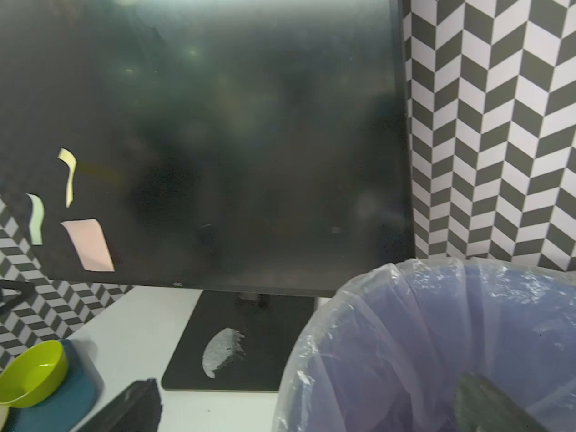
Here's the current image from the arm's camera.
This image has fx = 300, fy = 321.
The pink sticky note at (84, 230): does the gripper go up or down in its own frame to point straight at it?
Down.
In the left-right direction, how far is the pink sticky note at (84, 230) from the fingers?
Left by 28.2 centimetres.
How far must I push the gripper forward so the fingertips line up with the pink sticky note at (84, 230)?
Roughly 30.7 centimetres.
